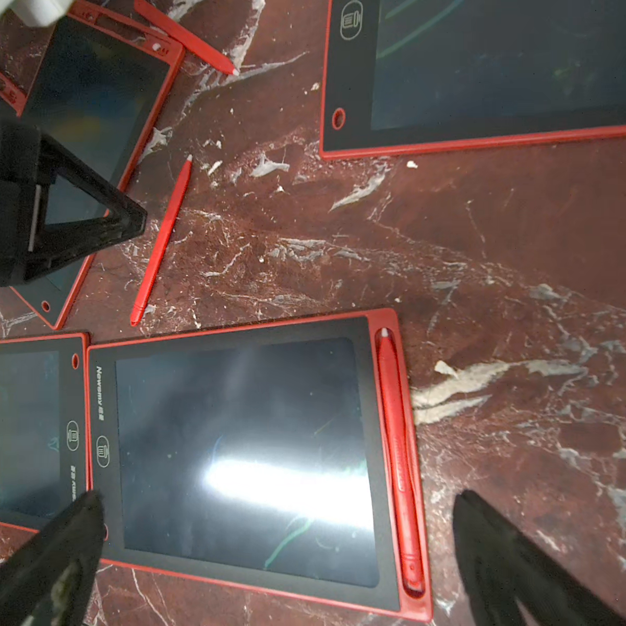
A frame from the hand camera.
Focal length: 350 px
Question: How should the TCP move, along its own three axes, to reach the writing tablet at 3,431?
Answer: Left: 23.3cm, then down: 13.4cm, then forward: 16.0cm

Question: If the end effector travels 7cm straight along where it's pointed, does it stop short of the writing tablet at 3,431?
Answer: Yes

